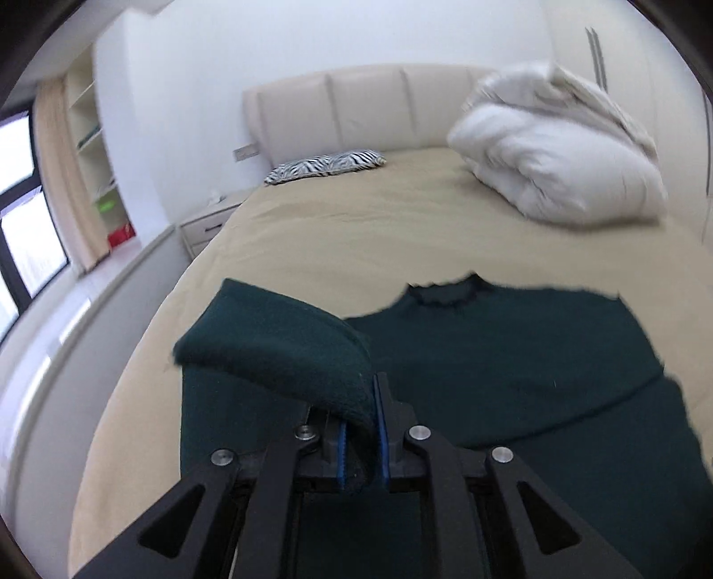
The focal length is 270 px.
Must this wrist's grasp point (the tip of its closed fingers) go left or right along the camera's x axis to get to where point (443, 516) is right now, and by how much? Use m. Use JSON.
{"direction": "right", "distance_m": 0.019}

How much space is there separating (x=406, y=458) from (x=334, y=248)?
0.478 m

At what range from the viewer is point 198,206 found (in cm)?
176.2

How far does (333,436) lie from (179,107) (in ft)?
7.483

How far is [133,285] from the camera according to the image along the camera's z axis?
1102mm

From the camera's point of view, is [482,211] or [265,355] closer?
[265,355]

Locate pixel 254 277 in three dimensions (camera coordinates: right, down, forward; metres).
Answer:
(-0.192, -0.055, 0.484)

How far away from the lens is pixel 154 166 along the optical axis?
1331 mm

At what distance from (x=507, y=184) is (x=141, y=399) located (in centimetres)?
89.3

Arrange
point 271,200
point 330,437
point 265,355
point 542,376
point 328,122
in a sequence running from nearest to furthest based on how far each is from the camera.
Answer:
point 330,437 < point 265,355 < point 542,376 < point 271,200 < point 328,122

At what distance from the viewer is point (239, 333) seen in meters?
0.109

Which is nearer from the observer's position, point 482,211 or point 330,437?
point 330,437

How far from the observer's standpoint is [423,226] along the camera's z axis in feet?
1.804

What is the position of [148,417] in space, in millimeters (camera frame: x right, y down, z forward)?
(-267, 142, 253)

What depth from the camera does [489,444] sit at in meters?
0.176

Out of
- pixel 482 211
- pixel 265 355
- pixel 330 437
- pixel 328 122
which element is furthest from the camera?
pixel 328 122

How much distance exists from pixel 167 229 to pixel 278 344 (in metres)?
1.899

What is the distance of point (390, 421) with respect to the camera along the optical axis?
0.282 feet

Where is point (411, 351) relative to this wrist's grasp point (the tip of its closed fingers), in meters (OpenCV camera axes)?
(0.056, 0.012, 0.147)

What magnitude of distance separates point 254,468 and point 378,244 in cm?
47.6

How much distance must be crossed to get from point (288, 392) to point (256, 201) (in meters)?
1.167

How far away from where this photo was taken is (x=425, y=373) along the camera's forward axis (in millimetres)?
249

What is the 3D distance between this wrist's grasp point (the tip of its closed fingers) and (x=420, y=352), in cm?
15.8

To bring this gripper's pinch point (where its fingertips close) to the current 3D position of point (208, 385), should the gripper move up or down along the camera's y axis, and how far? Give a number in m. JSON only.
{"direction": "down", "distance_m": 0.056}

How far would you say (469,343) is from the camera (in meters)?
0.270

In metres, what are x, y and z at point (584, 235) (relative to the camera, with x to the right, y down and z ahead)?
(0.492, -0.155, 0.426)
